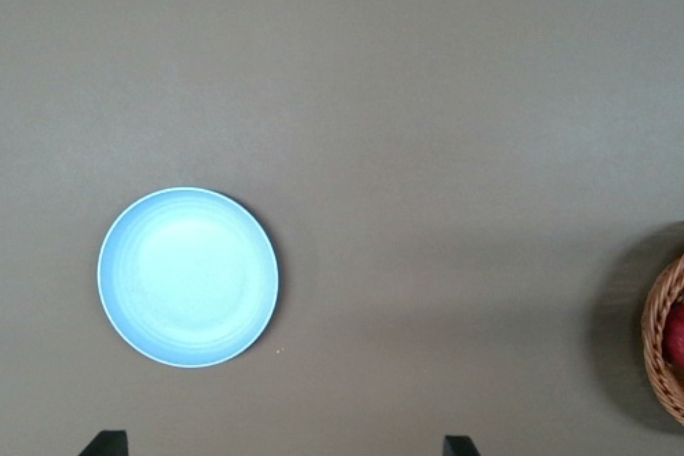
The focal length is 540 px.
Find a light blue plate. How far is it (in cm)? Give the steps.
Location: (187, 266)
Opposite edges: (98, 277), (277, 277)
Size in the image = 277 - 98 = 179 px
Real size ≈ 19.7 cm
Distance = focal length * real size / size in the image = 540 * 19.7 / 179 = 59.4 cm
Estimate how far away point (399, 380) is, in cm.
61.6
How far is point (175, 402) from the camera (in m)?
0.626
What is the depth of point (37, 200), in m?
0.598
